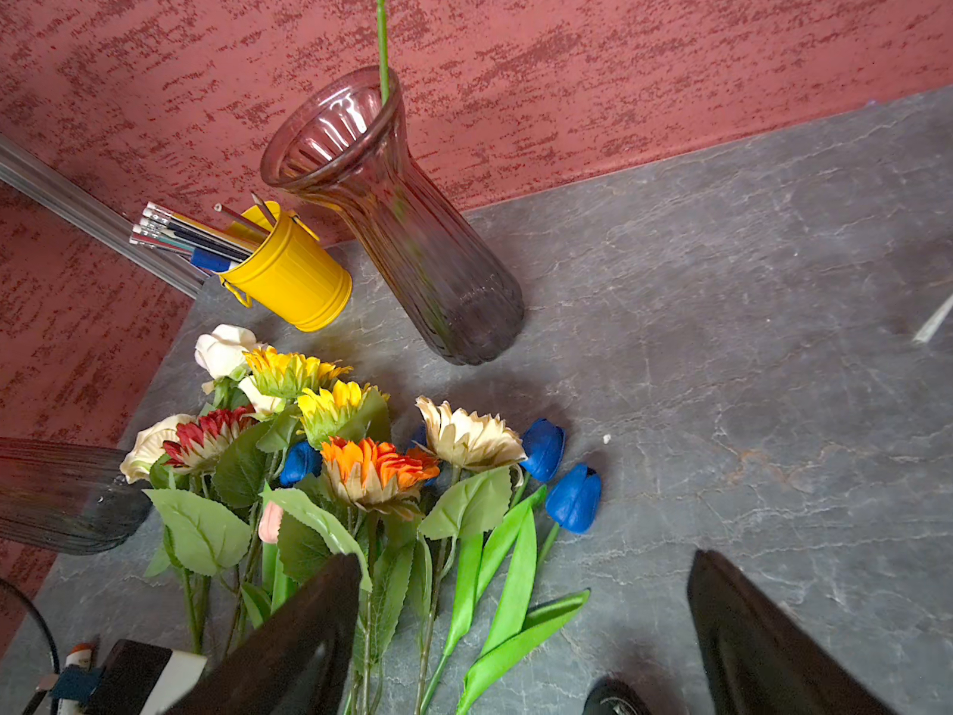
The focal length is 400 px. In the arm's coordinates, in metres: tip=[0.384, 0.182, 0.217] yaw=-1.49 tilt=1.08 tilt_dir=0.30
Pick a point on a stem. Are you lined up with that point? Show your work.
Stem: pixel (385, 78)
Going straight down, the gripper lands at: (640, 609)
Error right in the picture ~ -0.072 m
Error up in the picture ~ 0.230 m
Picture right, in the arm's axes = (cos(yaw), sin(yaw)) = (cos(-1.49), sin(-1.49)) = (0.081, -0.997)
Picture up, in the arm's axes = (-sin(yaw), cos(yaw)) = (0.997, 0.081)
Move = error right * picture right + error up * picture up = -0.072 * (0.081, -0.997) + 0.230 * (0.997, 0.081) = (0.223, 0.090) m
Target = tip + move = (0.384, 0.182) + (0.223, 0.090) = (0.607, 0.272) m
Distance to move = sqrt(0.223**2 + 0.090**2) = 0.240 m
Lined up (within 0.02 m)? 0.240 >= 0.02, so no
